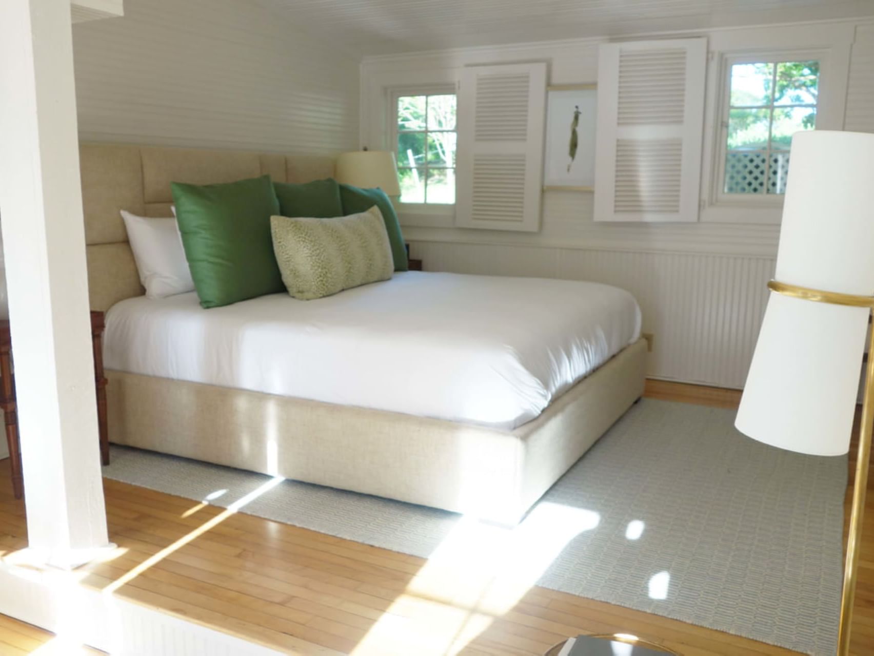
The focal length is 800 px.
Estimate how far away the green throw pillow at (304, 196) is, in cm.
409.0
